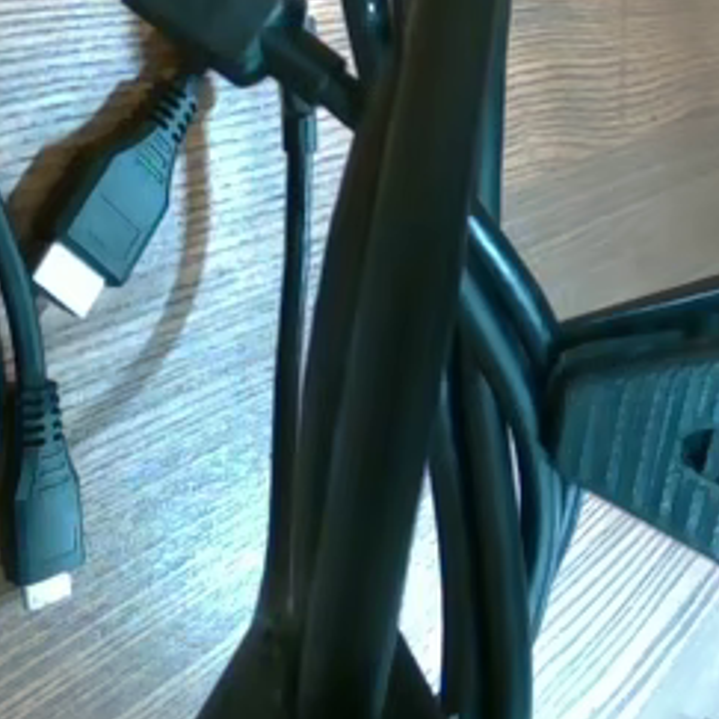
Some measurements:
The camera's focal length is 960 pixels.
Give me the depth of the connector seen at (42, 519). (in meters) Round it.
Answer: Approximately 0.18 m.
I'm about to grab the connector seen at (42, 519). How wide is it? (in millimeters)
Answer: Looks like 14 mm.
